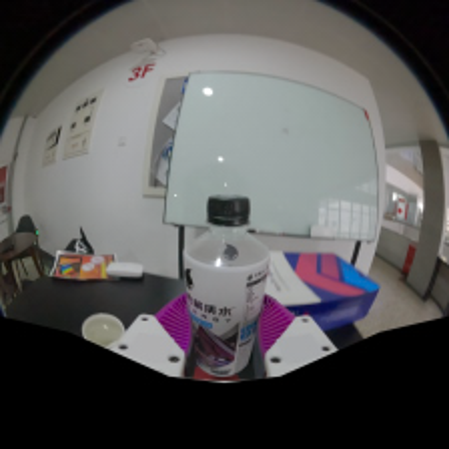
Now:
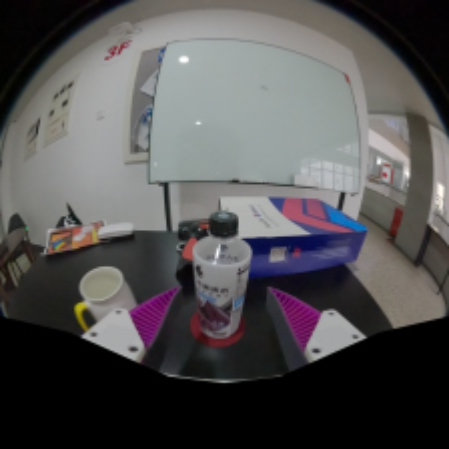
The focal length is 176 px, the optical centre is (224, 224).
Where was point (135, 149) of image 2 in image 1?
[154, 183]
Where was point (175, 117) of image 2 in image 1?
[195, 158]
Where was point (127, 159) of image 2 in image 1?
[145, 192]
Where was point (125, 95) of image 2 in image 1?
[147, 124]
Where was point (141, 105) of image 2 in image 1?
[163, 138]
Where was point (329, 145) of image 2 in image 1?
[348, 192]
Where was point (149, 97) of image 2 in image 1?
[171, 130]
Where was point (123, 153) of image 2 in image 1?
[141, 185]
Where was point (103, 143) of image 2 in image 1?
[122, 171]
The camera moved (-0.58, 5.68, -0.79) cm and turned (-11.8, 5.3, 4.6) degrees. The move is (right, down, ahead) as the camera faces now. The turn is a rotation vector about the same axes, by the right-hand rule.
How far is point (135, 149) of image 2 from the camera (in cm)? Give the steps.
Same point in image 1: (154, 183)
Lens distortion: too large to triangulate
Estimated depth ≈ 106.7 cm
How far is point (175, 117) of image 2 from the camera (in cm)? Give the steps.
Same point in image 1: (195, 158)
Lens distortion: too large to triangulate
Estimated depth ≈ 68.4 cm
